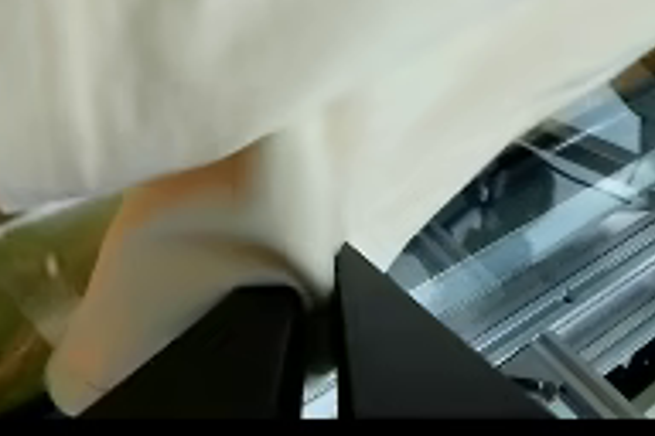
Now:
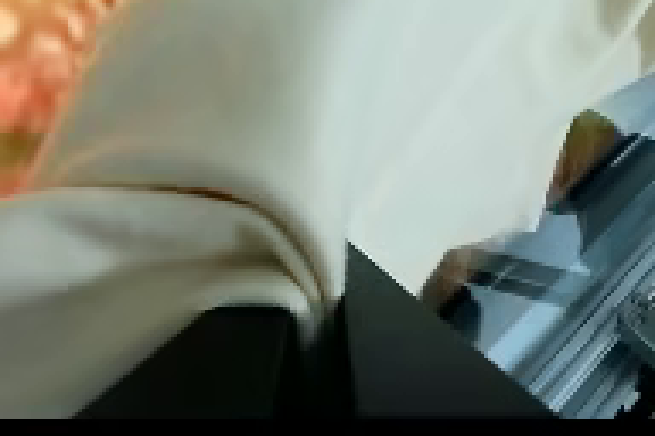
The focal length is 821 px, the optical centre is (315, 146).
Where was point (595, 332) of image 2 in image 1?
out of view
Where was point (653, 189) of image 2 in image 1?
out of view
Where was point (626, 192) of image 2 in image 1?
out of view
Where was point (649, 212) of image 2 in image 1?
out of view
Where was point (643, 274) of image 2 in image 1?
out of view
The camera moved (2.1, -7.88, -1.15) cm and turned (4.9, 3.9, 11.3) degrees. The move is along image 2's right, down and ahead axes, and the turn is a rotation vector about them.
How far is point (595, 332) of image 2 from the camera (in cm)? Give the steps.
In image 1: out of view, so can't triangulate
Depth by eye ≈ 58.4 cm
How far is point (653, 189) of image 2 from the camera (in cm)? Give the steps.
In image 1: out of view, so can't triangulate
Depth by eye ≈ 57.0 cm
